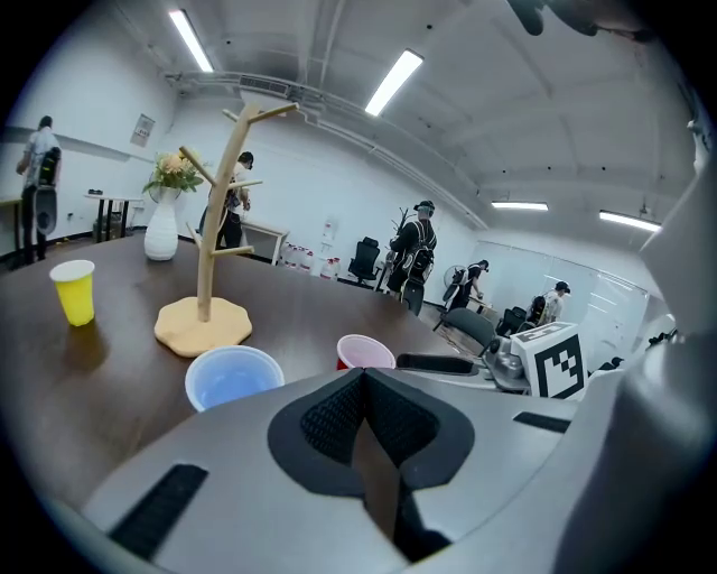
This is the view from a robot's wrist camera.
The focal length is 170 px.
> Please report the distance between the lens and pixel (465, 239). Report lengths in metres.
4.155m
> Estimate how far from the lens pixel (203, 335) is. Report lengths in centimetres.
18.0cm
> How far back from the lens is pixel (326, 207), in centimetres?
300.6cm
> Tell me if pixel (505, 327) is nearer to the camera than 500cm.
Yes
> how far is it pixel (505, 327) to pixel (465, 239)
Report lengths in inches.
102.0in
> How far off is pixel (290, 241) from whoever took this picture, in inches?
118.2in
